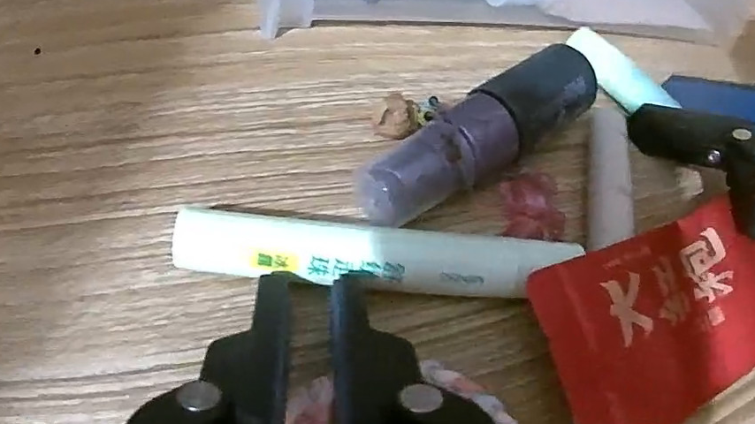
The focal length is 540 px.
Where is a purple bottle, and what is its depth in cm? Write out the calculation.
Position in the image: (501, 121)
Opposite edges: (453, 106), (500, 172)
Size in the image = √((500 - 453)² + (172 - 106)²) = 81 px
True size ≈ 2.3 cm
Depth = focal length × true size / size in the image = 540 × 2.3 / 81 = 15.3 cm
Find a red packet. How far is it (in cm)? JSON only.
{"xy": [659, 320], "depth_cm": 11.9}
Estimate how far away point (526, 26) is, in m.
0.212
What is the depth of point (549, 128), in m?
0.154
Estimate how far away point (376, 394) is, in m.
0.080
